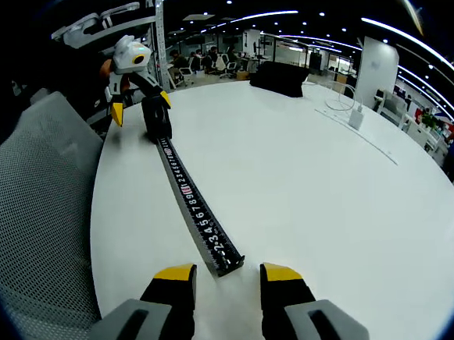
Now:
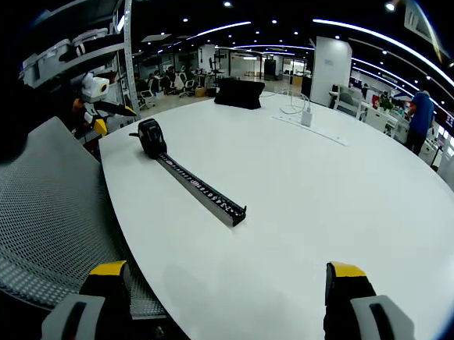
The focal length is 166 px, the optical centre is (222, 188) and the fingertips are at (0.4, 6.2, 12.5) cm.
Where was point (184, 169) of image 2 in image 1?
[181, 164]
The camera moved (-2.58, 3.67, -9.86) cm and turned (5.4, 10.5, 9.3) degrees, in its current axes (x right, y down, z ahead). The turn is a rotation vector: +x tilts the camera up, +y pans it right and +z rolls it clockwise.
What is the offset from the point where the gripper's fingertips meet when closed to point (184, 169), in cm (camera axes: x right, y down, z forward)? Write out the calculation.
Same point in image 1: (181, 164)
Lens distortion: small
Without the rotation = (181, 164) rotated by (-5.4, -10.5, -9.3) degrees = (145, 189)
Parallax in x = 145 - 184 = -39 px
Pixels from centre = 145 - 222 = -77 px
Depth = (focal length · move right - pixels from centre · move ahead) / parallax = (166 · (-2.58) - (-77) · (-9.86)) / (-39) = (-428.28 - 759.22) / (-39) = -1187.5 / (-39) = 30.4 cm
Right of the camera ≈ -7.2 cm
Down from the camera ≈ -3.5 cm
From the fingertips = (right, down, depth) - fingertips = (-7.2, -3.5, 30.4) - (0.4, 6.2, 12.5) = (-7.6, -9.7, 17.9) cm
If I closed now, would that point be between the fingertips? no
